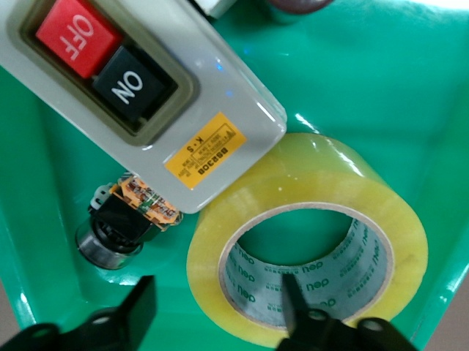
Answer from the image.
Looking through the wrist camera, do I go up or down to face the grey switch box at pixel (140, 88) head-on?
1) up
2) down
1) up
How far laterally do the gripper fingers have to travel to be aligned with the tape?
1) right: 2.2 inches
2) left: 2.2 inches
1) right: 2.2 inches
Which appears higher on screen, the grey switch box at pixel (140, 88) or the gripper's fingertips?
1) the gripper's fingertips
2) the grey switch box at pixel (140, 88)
2) the grey switch box at pixel (140, 88)
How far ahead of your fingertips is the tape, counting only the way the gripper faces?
0.8 inches
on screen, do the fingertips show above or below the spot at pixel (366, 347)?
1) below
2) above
2) above
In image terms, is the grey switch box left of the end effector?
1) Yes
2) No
1) Yes
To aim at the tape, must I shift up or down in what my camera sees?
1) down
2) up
2) up
